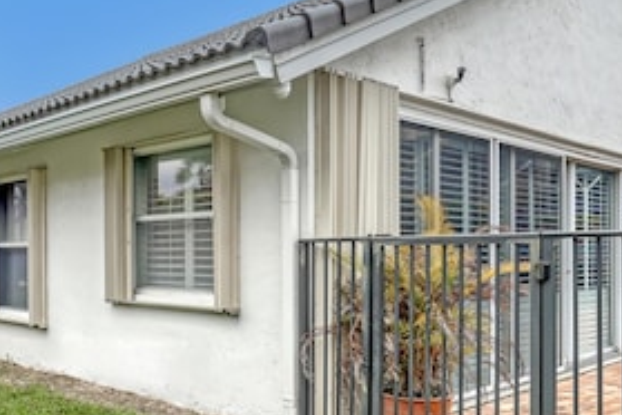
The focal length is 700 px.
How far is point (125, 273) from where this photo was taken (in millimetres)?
6806

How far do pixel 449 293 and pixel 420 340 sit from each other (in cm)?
38

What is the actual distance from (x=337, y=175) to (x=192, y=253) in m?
1.73

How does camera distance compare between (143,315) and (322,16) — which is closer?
(322,16)

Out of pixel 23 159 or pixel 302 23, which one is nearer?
pixel 302 23

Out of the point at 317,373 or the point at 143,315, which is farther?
the point at 143,315

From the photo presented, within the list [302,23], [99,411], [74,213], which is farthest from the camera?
[74,213]

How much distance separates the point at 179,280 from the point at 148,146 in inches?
51.6

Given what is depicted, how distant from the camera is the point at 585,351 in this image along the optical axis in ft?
29.2

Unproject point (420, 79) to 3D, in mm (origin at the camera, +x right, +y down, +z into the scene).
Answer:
(921, -1096, 6271)

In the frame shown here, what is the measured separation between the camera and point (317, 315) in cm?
522

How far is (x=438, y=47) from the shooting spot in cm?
652

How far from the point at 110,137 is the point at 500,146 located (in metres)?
3.97

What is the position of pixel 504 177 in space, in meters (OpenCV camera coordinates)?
(1.98, -0.30, 7.53)

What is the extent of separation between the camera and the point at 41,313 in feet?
26.3

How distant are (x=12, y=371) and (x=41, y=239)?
1.62 metres

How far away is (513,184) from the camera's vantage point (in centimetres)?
765

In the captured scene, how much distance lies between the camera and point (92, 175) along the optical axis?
731 centimetres

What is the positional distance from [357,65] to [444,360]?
241cm

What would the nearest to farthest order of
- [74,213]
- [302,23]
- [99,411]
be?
1. [302,23]
2. [99,411]
3. [74,213]

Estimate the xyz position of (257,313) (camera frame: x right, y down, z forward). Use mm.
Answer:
(-444, 862, 5611)

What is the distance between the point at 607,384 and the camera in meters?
7.74

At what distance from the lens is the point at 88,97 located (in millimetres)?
5941
